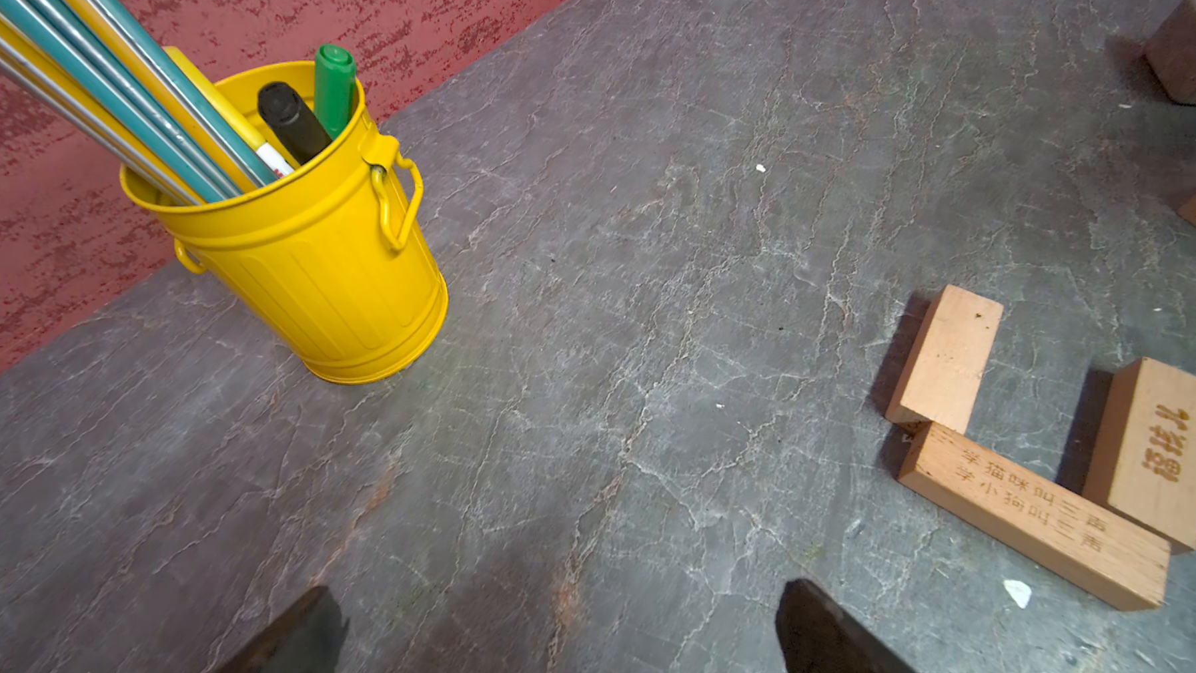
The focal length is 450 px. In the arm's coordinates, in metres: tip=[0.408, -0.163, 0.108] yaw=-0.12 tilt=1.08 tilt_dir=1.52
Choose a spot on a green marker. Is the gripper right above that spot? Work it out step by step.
Green marker: at (335, 65)
Where the gripper would land: (593, 638)
Gap right in the picture ≈ -0.082 m
Gap up in the picture ≈ 0.171 m
Picture right, in the arm's axes = (cos(yaw), sin(yaw)) = (cos(-0.12), sin(-0.12)) = (0.993, -0.120)
Picture up, in the arm's axes = (-sin(yaw), cos(yaw)) = (0.120, 0.993)
Move = gap right · picture right + gap up · picture up = -0.082 · (0.993, -0.120) + 0.171 · (0.120, 0.993) = (-0.061, 0.180) m
Goal = tip + move = (0.408, -0.163) + (-0.061, 0.180) = (0.347, 0.017) m
Distance to move = √((-0.061)² + 0.180²) = 0.190 m
Lined up (within 0.02 m)? 0.190 ≥ 0.02, so no
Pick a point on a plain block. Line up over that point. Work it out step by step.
Plain block: at (940, 379)
Where the gripper would land: (593, 638)
Gap right in the picture ≈ 0.159 m
Gap up in the picture ≈ 0.089 m
Picture right, in the arm's axes = (cos(yaw), sin(yaw)) = (cos(-0.12), sin(-0.12)) = (0.993, -0.120)
Picture up, in the arm's axes = (-sin(yaw), cos(yaw)) = (0.120, 0.993)
Move = gap right · picture right + gap up · picture up = 0.159 · (0.993, -0.120) + 0.089 · (0.120, 0.993) = (0.169, 0.069) m
Goal = tip + move = (0.408, -0.163) + (0.169, 0.069) = (0.577, -0.094) m
Distance to move = √(0.169² + 0.069²) = 0.183 m
Lined up before the move (within 0.02 m)? 0.183 ≥ 0.02, so no
